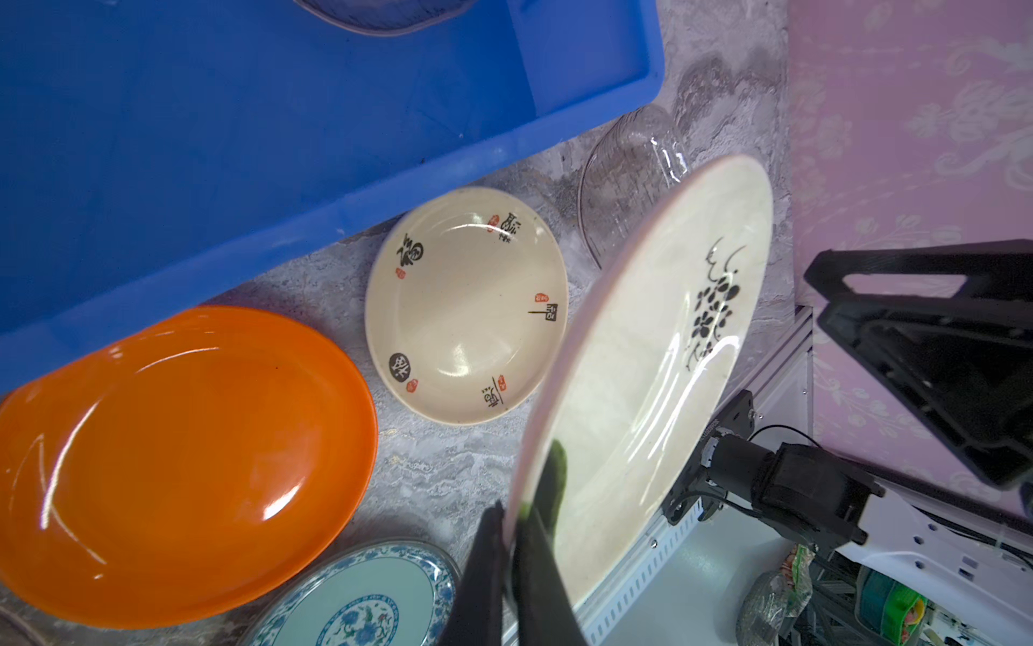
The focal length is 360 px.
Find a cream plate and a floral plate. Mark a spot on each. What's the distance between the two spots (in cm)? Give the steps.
Cream plate: pixel (468, 281), depth ≈ 25.5 cm
Floral plate: pixel (378, 597), depth ≈ 25.2 cm
Gap in the image plane ≈ 21.5 cm
Depth gap = 25.5 - 25.2 = 0.3 cm
Distance = √(gap in the image plane² + depth gap²) = √(21.5² + 0.3²) = 21.5 cm
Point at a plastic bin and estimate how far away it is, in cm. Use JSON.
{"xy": [217, 133], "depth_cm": 17.0}
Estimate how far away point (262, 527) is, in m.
0.203
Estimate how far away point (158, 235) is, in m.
0.164
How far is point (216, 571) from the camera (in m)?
0.189
